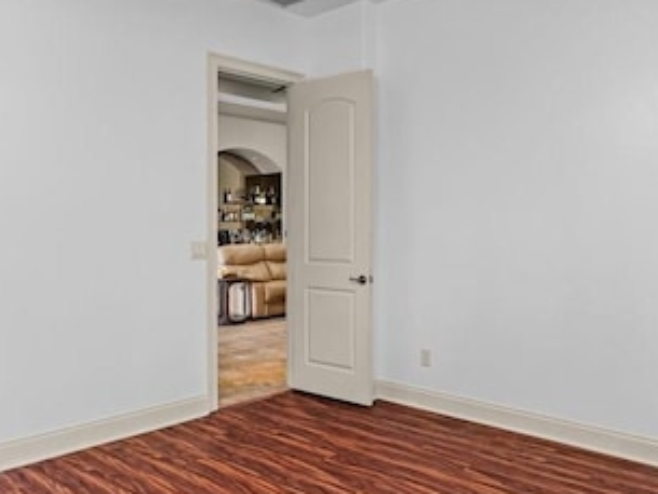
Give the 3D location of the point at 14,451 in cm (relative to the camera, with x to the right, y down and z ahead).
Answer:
(-171, 111, 356)

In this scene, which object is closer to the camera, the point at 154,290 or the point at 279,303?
the point at 154,290

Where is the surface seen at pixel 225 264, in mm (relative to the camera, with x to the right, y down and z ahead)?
(-1376, 221, 8600)

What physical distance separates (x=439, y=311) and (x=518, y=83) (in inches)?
64.2

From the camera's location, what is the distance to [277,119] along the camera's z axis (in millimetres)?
10761

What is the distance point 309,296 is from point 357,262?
21.5 inches

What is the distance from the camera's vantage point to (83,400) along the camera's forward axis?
387 centimetres

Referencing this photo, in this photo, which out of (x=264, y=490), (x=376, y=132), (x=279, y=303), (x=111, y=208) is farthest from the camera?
(x=279, y=303)

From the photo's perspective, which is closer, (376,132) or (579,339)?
(579,339)

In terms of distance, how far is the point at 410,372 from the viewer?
4.69 metres

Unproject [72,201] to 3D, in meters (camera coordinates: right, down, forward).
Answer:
(-1.51, -0.27, 3.80)

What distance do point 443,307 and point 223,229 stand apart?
7.71 metres

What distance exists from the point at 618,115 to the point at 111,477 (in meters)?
3.42

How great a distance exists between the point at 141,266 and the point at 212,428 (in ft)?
3.73

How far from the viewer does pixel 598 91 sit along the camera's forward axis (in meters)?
3.70

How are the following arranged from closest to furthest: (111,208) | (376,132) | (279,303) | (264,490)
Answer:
1. (264,490)
2. (111,208)
3. (376,132)
4. (279,303)

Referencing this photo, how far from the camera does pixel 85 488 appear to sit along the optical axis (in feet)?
10.8

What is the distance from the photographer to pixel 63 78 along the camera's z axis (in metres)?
3.74

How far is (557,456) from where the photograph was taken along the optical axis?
367 centimetres

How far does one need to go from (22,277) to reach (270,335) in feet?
13.4

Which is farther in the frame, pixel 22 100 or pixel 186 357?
pixel 186 357

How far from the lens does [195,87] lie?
4.38 metres

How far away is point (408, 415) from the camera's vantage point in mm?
4453
